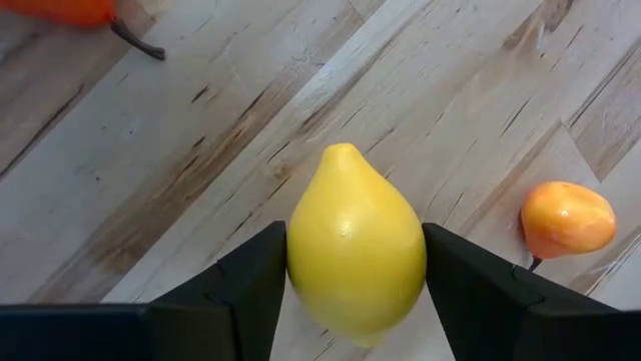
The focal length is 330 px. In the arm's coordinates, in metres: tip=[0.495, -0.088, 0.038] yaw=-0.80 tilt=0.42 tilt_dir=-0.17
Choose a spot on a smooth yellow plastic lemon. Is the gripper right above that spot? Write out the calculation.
Smooth yellow plastic lemon: pixel (356, 251)
Spot straight below the gripper: (352, 239)
Offset right in the image ≈ -0.010 m
Offset up in the image ≈ 0.004 m
Image right, in the arm's axes = (cos(yaw), sin(yaw)) = (cos(-0.80), sin(-0.80)) = (0.697, -0.717)
Image up, in the arm's axes = (-sin(yaw), cos(yaw)) = (0.717, 0.697)
Move = offset right * image right + offset up * image up = -0.010 * (0.697, -0.717) + 0.004 * (0.717, 0.697) = (-0.004, 0.010) m
Goal = tip + move = (0.495, -0.088) + (-0.004, 0.010) = (0.491, -0.078) m
Distance to move = sqrt((-0.004)^2 + 0.010^2) = 0.011 m
Lined up (within 0.02 m)? 0.011 < 0.02, so yes
